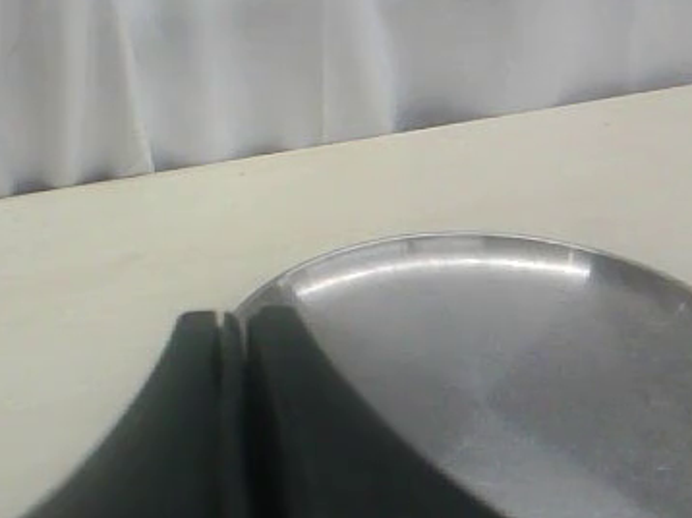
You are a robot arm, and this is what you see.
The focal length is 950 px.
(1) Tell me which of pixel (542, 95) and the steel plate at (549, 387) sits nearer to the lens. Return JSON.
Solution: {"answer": "steel plate at (549, 387)"}
